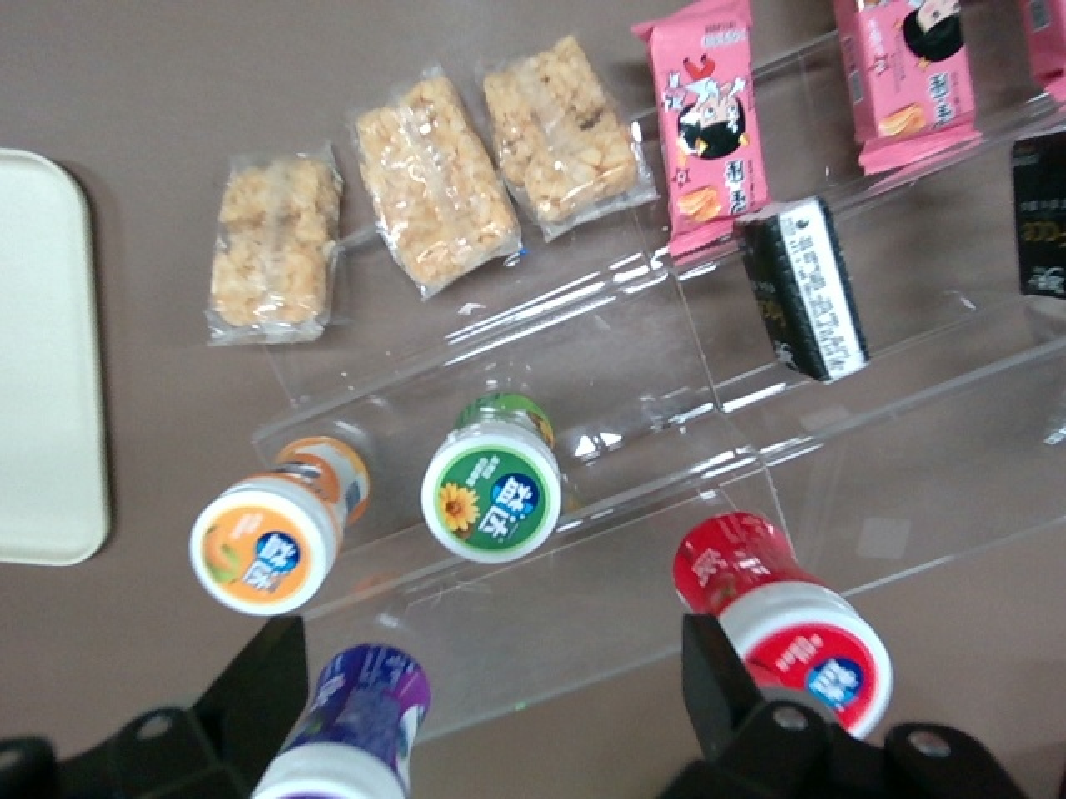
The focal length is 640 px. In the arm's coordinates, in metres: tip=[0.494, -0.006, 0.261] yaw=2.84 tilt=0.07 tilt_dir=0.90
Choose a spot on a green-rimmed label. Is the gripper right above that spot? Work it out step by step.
Green-rimmed label: at (490, 490)
Going straight down, the gripper lands at: (523, 488)
Error right in the image ≈ -0.012 m
Error up in the image ≈ -0.001 m
Image right, in the arm's axes = (cos(yaw), sin(yaw)) = (cos(2.84), sin(2.84)) = (-0.955, 0.297)
Image up, in the arm's axes = (-sin(yaw), cos(yaw)) = (-0.297, -0.955)
Move = error right * image right + error up * image up = -0.012 * (-0.955, 0.297) + (-0.001) * (-0.297, -0.955) = (0.012, -0.003) m
Goal = tip + move = (0.494, -0.006) + (0.012, -0.003) = (0.506, -0.009) m
Length of the move = sqrt(0.012^2 + (-0.003)^2) = 0.012 m
Lined up (within 0.02 m)? 0.012 < 0.02, so yes
